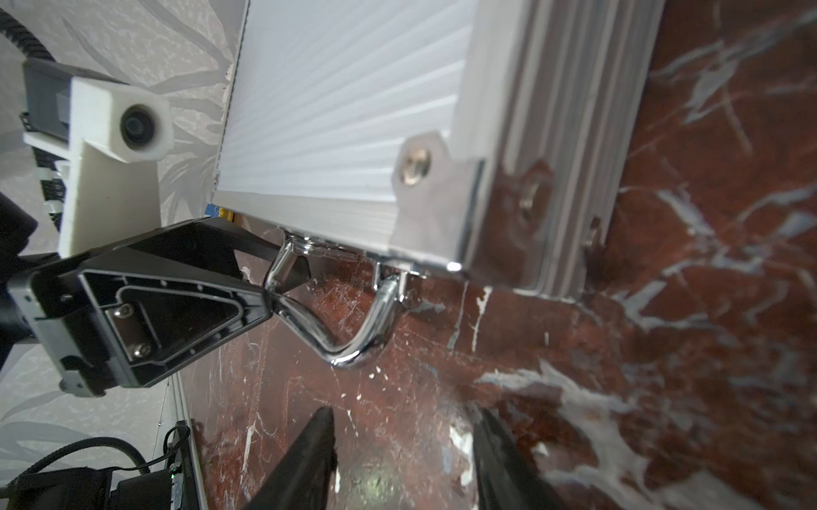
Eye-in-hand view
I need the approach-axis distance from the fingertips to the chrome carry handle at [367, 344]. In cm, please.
1.6 centimetres
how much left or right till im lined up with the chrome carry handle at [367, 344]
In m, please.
left 0.012 metres
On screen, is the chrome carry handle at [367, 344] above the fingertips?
yes
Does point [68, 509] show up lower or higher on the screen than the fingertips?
lower
